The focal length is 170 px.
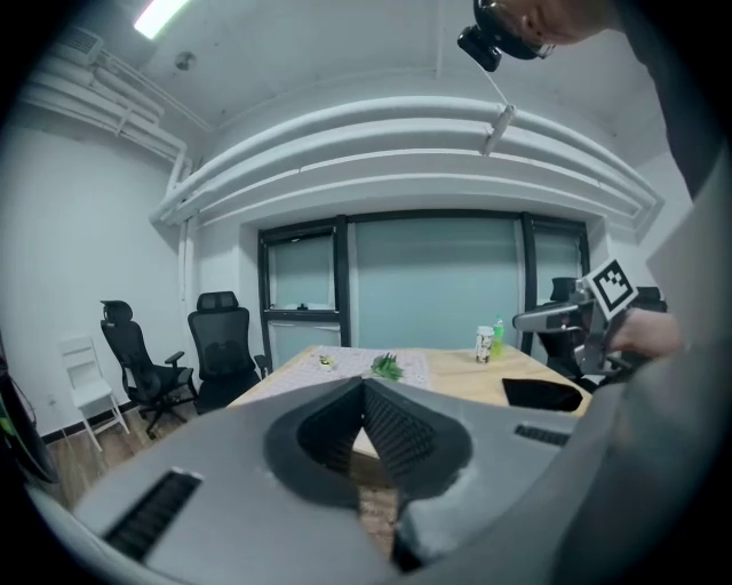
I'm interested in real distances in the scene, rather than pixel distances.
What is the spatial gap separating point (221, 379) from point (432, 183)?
7.302 feet

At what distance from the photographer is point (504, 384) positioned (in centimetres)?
56.2

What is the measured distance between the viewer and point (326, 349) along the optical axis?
1109mm

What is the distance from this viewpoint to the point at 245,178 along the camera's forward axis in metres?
0.98

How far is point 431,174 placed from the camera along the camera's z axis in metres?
1.06

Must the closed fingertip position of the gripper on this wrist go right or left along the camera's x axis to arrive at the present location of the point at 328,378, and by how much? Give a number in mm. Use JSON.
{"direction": "left", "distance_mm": 178}

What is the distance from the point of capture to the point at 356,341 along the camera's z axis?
1591 millimetres

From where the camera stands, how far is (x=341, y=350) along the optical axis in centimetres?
109.3

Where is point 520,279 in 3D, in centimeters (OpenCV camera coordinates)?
(144.0, -12.4, 127.7)

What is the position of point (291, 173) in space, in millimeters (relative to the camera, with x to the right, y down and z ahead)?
(-565, -911, 1094)

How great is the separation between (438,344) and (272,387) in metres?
1.34

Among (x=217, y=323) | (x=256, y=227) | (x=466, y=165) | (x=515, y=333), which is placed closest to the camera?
(x=466, y=165)

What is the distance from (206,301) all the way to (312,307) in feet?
3.16

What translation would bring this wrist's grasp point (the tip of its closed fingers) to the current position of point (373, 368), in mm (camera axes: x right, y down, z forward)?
(29, 304, 660)

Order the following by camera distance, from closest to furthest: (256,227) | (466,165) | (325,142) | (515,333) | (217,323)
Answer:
(325,142) → (466,165) → (217,323) → (515,333) → (256,227)

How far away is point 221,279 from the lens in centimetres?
143.6

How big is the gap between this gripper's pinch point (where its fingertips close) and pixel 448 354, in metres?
1.02

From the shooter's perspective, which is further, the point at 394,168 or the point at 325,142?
the point at 394,168

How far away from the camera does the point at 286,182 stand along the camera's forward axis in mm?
1175

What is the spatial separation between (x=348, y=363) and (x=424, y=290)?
92.7 cm

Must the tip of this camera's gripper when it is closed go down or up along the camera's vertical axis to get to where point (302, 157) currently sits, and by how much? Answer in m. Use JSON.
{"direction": "up", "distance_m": 0.918}

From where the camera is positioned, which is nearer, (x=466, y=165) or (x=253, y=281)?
(x=466, y=165)

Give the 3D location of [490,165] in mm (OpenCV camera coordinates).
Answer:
(876, -902, 888)

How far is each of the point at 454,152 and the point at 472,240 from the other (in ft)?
2.50

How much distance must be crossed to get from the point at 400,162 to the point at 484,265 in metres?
1.10

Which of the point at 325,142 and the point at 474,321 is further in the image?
the point at 474,321

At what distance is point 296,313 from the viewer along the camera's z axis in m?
1.62
